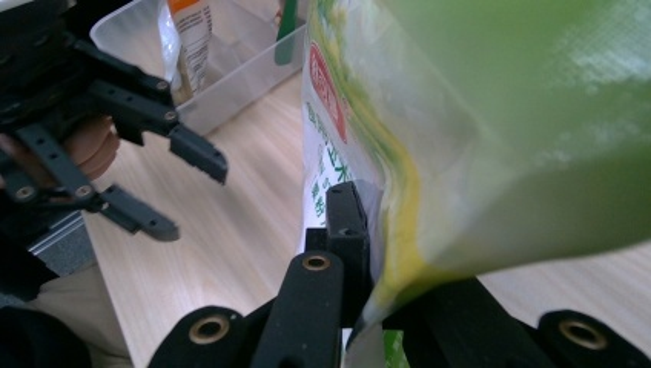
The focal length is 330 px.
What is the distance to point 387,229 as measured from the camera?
7.8 cm

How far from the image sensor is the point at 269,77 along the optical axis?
355mm

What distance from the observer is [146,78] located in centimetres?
20.3

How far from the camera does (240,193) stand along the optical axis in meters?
0.304

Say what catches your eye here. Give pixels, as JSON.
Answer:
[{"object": "bag", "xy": [499, 115]}]

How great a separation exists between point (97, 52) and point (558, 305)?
1.038 feet

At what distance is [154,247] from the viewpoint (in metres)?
0.291

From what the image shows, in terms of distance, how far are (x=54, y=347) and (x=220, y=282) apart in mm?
205

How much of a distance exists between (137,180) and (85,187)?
0.192 meters

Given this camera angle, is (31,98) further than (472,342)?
Yes

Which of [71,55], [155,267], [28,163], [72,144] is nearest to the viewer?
[28,163]

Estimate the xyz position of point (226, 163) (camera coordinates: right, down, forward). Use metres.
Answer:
(-0.057, -0.012, 0.195)

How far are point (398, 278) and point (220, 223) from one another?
0.808ft

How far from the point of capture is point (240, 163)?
12.78 inches

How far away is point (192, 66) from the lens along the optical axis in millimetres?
324

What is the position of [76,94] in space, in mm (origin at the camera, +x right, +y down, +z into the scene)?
(-144, -52, 191)

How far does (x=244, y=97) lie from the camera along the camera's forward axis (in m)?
0.351

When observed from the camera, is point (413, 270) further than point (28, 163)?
No
